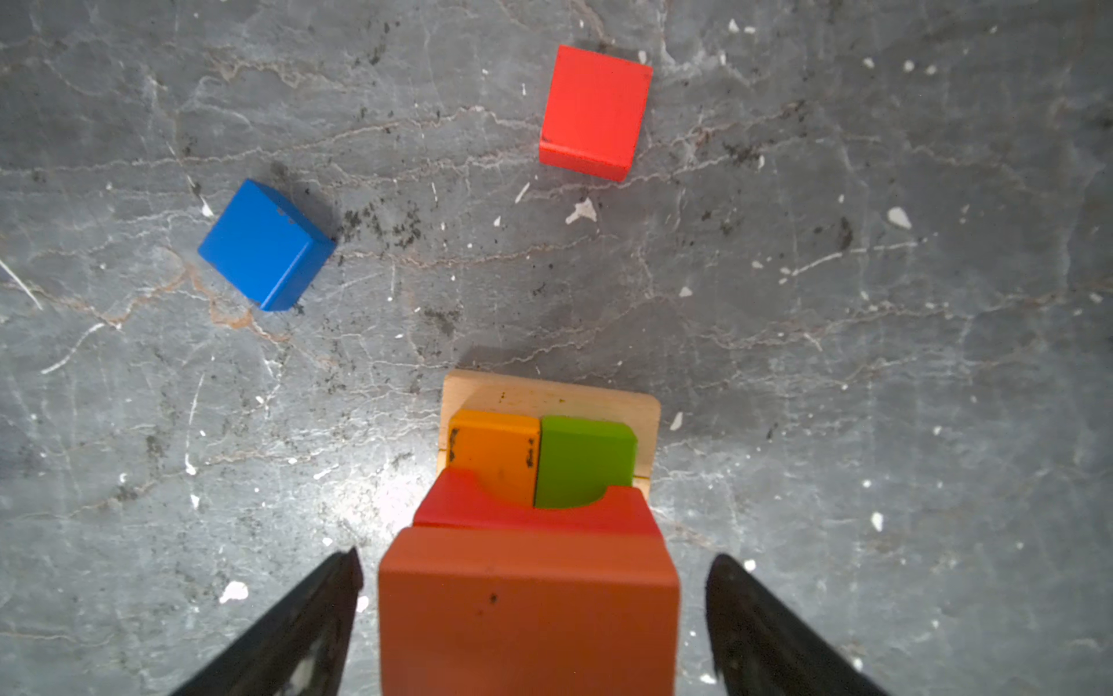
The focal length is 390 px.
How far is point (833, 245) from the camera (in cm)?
13.8
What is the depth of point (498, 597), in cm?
7.6
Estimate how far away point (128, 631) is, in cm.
16.3
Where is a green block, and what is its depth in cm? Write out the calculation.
Position in the image: (589, 450)
Opposite edges: (538, 461), (633, 469)
Apparent size = √((633 − 538)² + (469 − 461)²) = 95 px
Actual size ≈ 2.9 cm
Depth = focal length × actual size ÷ apparent size = 390 × 2.9 ÷ 95 = 11.9 cm
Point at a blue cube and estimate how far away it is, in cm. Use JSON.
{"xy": [268, 250], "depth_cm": 13.0}
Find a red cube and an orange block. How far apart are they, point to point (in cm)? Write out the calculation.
Red cube: pixel (600, 85), depth ≈ 12.1 cm
Orange block: pixel (493, 441), depth ≈ 12.0 cm
Difference in the image plane ≈ 10.8 cm
Depth difference = 12.1 − 12.0 = 0.1 cm
Distance = √(difference in the image plane² + depth difference²) = √(10.8² + 0.1²) = 10.8 cm
